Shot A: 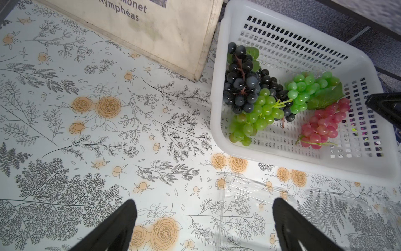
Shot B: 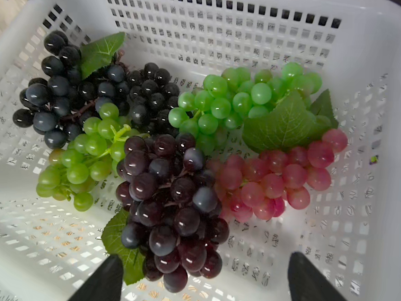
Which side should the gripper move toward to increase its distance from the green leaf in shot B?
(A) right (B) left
(A) right
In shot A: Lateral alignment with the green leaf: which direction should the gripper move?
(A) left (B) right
(B) right
